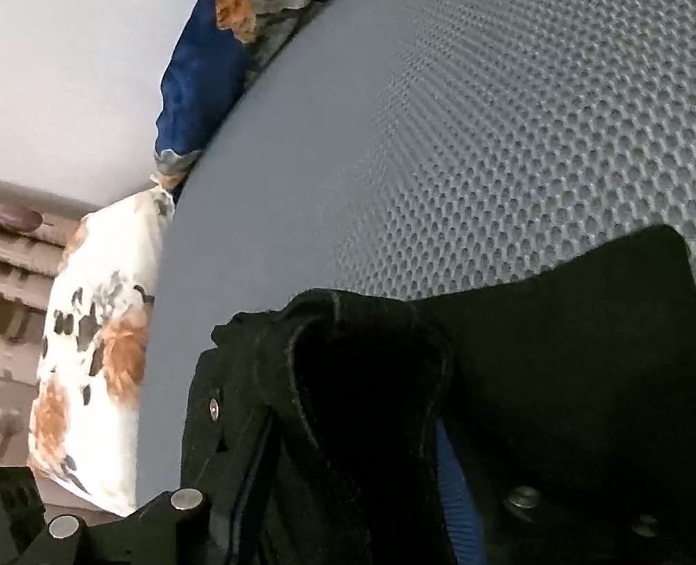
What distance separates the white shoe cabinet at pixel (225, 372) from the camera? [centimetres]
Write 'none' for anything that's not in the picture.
none
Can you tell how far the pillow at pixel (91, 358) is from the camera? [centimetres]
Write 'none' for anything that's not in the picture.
67.8
